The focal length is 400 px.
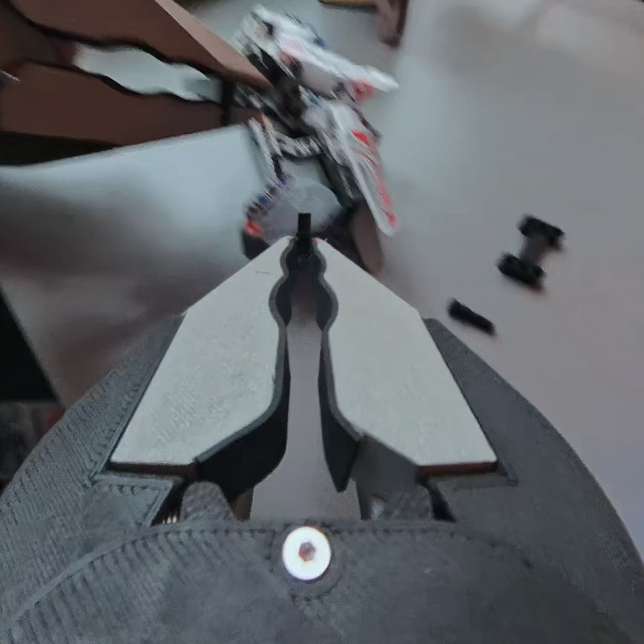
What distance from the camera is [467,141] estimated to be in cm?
25.9

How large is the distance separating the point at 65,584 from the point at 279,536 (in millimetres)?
25

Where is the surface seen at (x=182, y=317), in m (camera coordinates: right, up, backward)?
(-0.033, 0.002, -0.094)

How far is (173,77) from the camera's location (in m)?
0.289

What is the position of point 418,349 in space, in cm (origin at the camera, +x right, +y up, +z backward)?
(2.1, -0.5, -8.9)

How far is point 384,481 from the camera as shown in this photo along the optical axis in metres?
0.072

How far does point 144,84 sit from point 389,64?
7.52 inches

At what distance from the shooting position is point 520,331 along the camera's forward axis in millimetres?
207

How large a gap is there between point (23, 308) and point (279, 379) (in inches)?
7.73

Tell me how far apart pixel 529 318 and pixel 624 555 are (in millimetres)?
168

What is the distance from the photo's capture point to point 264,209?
0.621ft

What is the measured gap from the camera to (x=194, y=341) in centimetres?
8.8

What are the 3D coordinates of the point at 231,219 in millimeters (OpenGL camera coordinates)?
(-55, 63, -231)

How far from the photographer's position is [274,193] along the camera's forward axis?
19.3 cm

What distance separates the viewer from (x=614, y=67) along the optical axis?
0.951ft

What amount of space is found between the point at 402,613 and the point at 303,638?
1.1 centimetres

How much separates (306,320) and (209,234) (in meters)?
0.079

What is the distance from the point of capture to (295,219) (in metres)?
0.188
